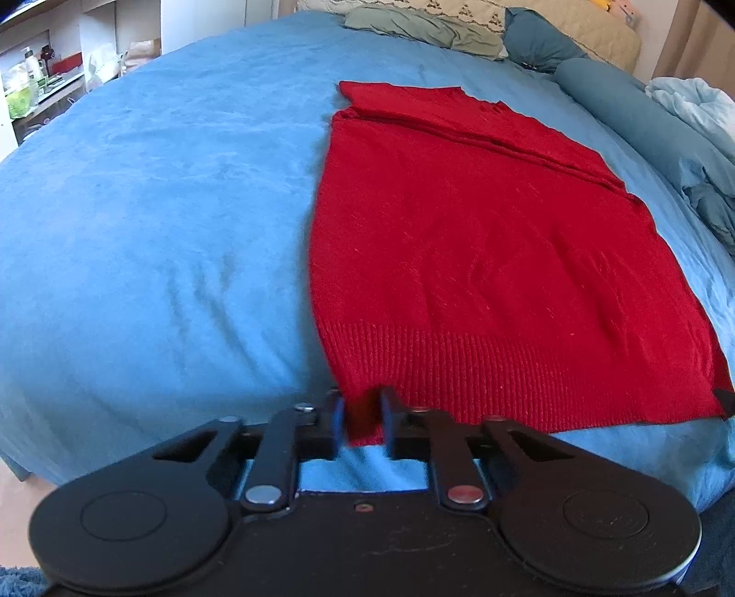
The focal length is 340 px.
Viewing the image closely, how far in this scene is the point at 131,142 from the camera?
254 millimetres

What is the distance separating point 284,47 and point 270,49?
4.4 centimetres

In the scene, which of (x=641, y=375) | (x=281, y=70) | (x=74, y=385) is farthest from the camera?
(x=281, y=70)

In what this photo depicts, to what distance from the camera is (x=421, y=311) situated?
0.169m

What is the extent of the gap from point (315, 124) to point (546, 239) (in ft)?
0.818

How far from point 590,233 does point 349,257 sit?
242 millimetres

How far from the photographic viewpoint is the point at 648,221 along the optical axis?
1.130 feet

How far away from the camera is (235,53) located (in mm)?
505

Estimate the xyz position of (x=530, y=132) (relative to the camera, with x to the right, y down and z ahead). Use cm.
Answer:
(24.9, -28.5, 41.7)

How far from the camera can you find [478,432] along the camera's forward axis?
0.305 feet

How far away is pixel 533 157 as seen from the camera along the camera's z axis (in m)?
0.349

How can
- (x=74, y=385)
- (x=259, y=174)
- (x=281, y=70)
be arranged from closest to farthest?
(x=74, y=385)
(x=259, y=174)
(x=281, y=70)

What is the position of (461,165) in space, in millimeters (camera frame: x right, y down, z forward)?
(91, -147, 293)

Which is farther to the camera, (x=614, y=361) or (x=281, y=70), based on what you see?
(x=281, y=70)

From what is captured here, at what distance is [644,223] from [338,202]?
42.4cm

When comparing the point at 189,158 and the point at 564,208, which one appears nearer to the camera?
the point at 189,158

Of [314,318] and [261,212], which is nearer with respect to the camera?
[314,318]

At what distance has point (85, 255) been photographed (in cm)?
16.6

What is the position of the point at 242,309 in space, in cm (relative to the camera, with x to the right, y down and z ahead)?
(-6.1, -0.5, 16.4)

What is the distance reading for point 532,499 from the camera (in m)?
0.056

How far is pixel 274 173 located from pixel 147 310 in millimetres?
146

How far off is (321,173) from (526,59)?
5.166 feet

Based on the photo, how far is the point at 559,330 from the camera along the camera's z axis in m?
0.181
